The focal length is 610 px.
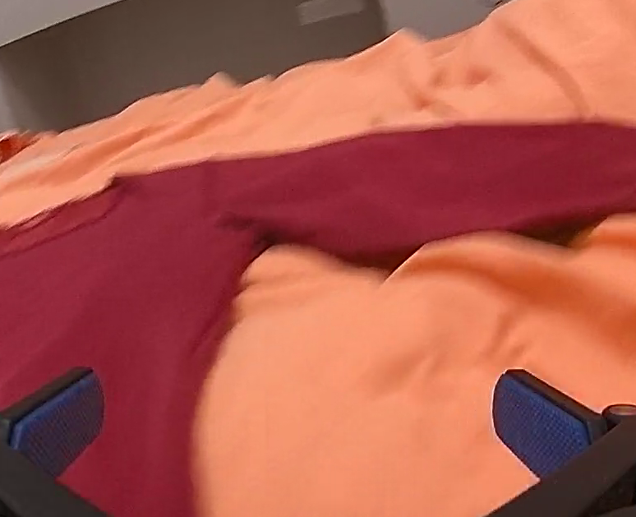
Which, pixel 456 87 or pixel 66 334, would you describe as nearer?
pixel 66 334

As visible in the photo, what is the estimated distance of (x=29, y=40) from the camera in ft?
6.68

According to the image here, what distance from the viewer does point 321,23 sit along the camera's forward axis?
2.20 meters

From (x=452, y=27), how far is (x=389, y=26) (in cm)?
19.0

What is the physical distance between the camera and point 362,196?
0.40 meters

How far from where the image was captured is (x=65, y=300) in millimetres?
378

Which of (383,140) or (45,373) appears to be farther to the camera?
(383,140)

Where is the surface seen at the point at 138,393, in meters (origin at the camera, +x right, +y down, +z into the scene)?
(-0.080, 0.061, 0.264)

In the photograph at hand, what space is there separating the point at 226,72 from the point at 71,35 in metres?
0.66

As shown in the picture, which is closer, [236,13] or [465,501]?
[465,501]

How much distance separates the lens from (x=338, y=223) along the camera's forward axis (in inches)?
15.28

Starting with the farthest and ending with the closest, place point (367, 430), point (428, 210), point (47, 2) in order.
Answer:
point (47, 2)
point (428, 210)
point (367, 430)

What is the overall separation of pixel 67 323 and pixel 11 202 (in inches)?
15.30

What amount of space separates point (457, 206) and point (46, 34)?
7.528ft

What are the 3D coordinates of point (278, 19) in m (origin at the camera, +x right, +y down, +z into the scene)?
(-0.145, -0.903, 2.197)

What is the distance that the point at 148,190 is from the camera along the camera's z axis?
52.5 centimetres

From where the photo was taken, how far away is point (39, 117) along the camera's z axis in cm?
206.8

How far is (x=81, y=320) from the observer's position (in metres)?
0.35

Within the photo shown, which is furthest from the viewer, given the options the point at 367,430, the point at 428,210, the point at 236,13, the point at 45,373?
the point at 236,13

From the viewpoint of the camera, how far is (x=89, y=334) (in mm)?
331

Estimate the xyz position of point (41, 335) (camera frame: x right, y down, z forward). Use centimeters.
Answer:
(-16.4, 4.7, 33.8)

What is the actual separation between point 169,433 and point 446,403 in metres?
0.11

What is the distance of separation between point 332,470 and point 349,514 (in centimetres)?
2.0
